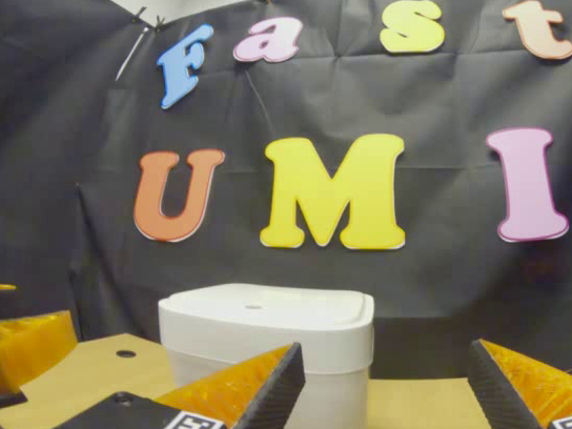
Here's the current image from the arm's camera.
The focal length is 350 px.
Which is closer: the bin at 325,417, the spot at pixel 133,94?
A: the spot at pixel 133,94
B: the bin at 325,417
Answer: B
Is the spot at pixel 177,181 farther from the camera than the spot at pixel 522,254?
A: No
B: Yes
Answer: B
What's the straight distance from the bin at 325,417 over to the spot at pixel 177,181?
A: 85 centimetres
B: 185 centimetres
C: 18 centimetres
D: 39 centimetres
Answer: A
What's the camera depth reading for the spot at pixel 168,226?
A: 761 centimetres
B: 188 centimetres
C: 93 centimetres
D: 378 centimetres
Answer: C
What's the straight distance from the spot at pixel 522,254 over to the spot at pixel 282,242?
A: 168 centimetres
B: 96 centimetres
C: 55 centimetres
D: 31 centimetres
Answer: C
I'd like the distance from the camera to the spot at pixel 282,242.
A: 80 centimetres
B: 156 centimetres
Answer: A
